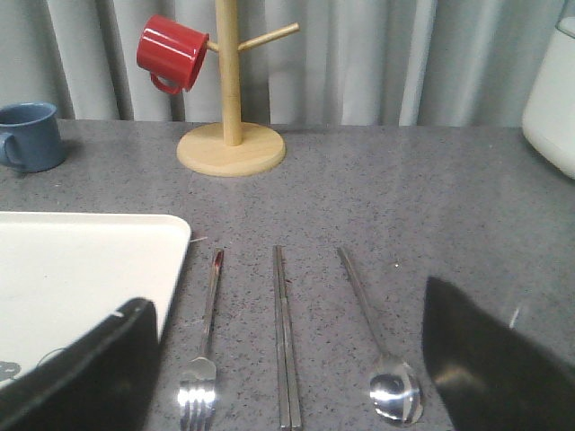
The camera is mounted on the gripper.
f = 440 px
If the spoon at pixel column 396, row 394 were shoved sideways into the fork at pixel column 196, row 395, which side of the spoon at pixel column 396, row 394 would take the hit, left or right, as the camera sees it? -> Left
To look directly at the fork at pixel column 196, row 395, should a person facing the camera head-on turn right or left? -> Right
To put the white plate at pixel column 70, row 267 at the image centre by turning the camera, should the camera turn right or left? -> Left
